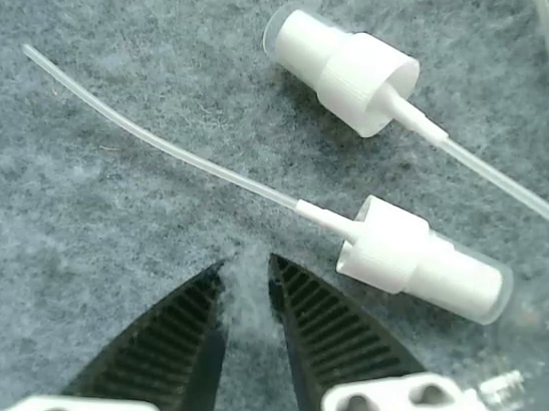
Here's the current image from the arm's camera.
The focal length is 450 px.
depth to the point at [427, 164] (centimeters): 13.9
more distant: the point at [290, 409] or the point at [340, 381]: point at [290, 409]
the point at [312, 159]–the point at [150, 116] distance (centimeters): 5.3
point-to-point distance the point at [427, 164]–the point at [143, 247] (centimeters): 9.1
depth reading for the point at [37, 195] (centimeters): 14.2
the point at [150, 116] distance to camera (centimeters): 14.3
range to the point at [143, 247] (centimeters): 14.0
